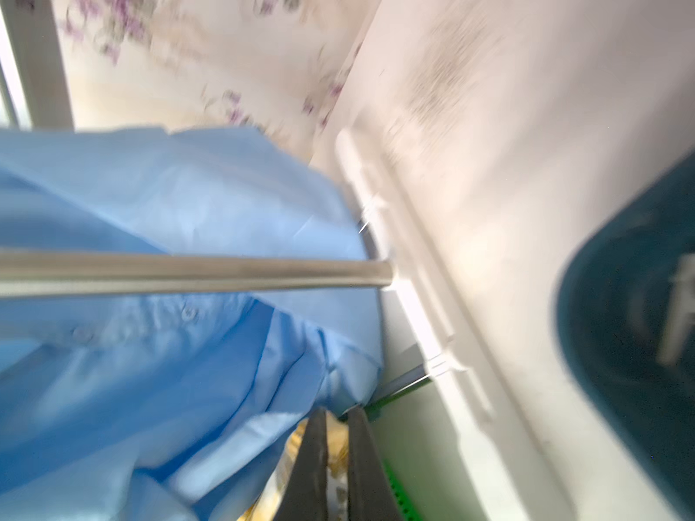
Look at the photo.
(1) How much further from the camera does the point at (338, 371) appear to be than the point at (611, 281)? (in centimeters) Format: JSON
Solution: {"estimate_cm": 14.3}
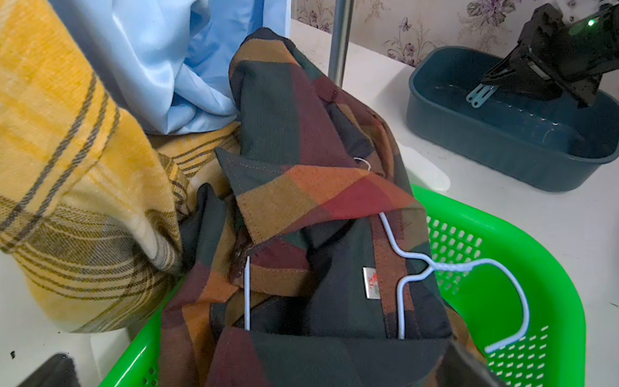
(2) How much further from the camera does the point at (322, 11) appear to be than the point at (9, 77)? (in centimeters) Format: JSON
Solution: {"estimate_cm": 71.4}
